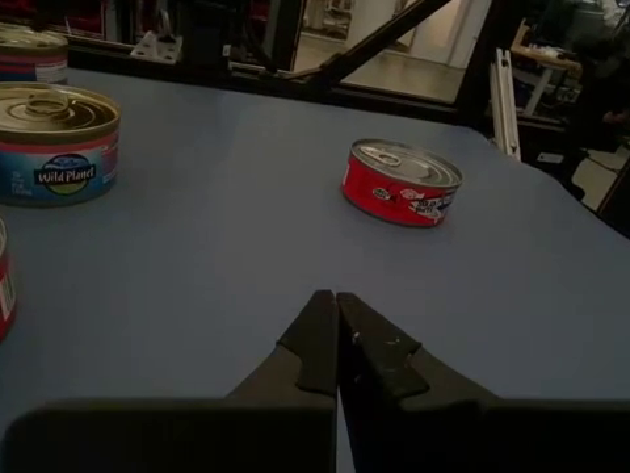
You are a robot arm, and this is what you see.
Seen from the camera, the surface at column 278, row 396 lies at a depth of 6 cm.
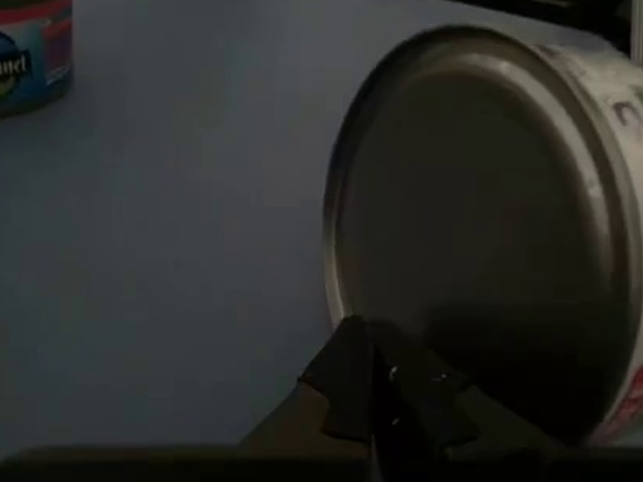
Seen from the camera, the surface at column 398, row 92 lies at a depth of 11 cm.
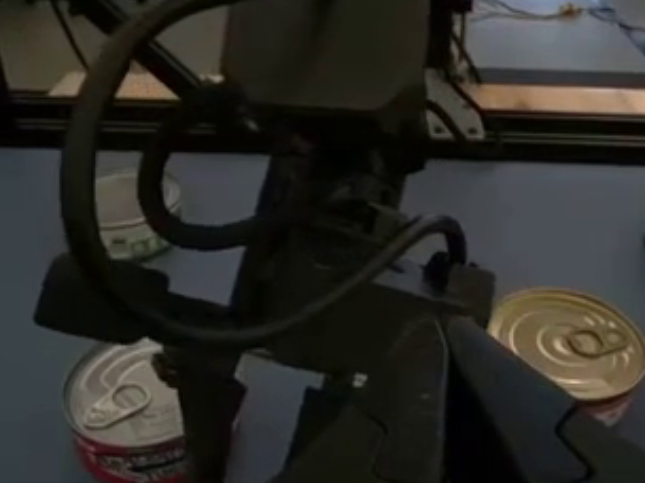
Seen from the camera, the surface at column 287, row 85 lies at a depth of 20 cm.
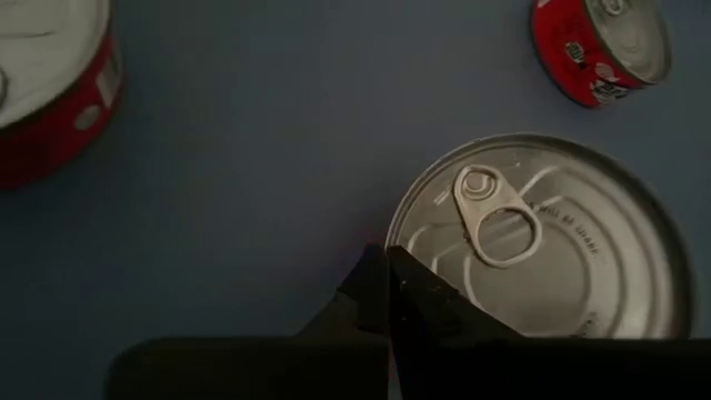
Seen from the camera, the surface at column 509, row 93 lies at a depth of 19 cm.
